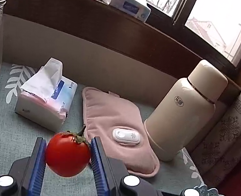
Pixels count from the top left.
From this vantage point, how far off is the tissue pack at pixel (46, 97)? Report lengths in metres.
about 0.341 metres

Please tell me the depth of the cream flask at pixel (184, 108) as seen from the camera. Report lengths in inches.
about 17.0 inches

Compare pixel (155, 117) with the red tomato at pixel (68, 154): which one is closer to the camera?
the red tomato at pixel (68, 154)

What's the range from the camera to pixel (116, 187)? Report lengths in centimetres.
about 8.0 centimetres

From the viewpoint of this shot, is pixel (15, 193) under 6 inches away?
yes

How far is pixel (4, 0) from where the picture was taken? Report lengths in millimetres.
about 256 millimetres

